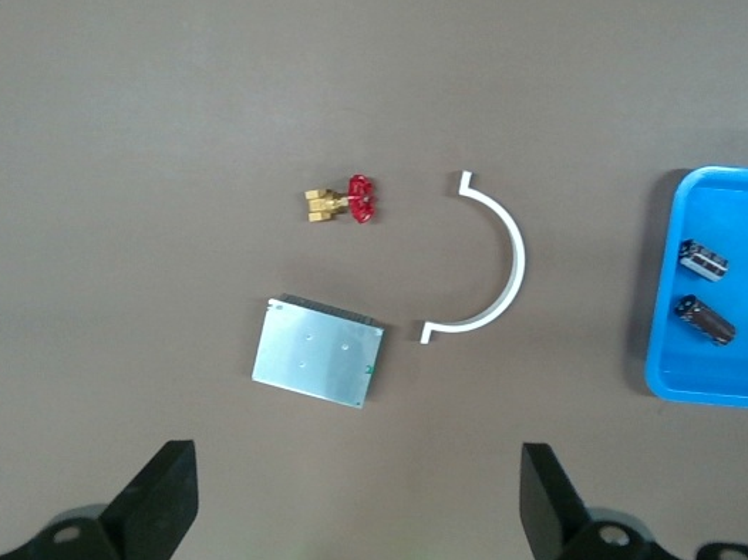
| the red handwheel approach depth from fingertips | 42.5cm |
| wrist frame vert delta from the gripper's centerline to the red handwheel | up 9.2cm |
